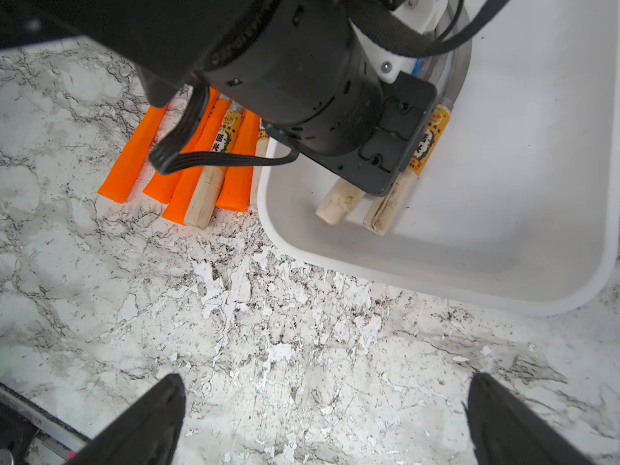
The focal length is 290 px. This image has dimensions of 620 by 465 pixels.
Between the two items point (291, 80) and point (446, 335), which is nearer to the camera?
point (291, 80)

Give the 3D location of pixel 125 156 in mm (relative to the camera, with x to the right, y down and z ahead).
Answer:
(-214, -83, 346)

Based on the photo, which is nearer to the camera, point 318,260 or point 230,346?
point 318,260

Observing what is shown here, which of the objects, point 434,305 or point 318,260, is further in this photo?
point 434,305

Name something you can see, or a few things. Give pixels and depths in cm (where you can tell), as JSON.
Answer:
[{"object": "tray", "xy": [533, 282]}, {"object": "marble tabletop", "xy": [306, 327], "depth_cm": 28.3}]

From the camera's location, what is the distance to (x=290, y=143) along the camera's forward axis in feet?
0.540

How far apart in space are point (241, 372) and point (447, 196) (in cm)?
25.1

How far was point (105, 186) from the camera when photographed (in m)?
0.343

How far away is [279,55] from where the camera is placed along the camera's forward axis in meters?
0.097

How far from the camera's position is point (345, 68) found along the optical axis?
0.406 feet

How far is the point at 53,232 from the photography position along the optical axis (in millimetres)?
370

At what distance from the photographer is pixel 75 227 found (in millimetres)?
365

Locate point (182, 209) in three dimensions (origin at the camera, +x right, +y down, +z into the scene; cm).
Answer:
(-13.5, -2.3, 31.7)

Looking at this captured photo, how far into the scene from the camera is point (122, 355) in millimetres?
319

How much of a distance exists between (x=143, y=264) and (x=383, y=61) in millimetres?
311

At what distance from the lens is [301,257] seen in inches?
8.80

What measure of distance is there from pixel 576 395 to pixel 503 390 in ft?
0.737

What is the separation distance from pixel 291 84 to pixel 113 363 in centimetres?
34.0
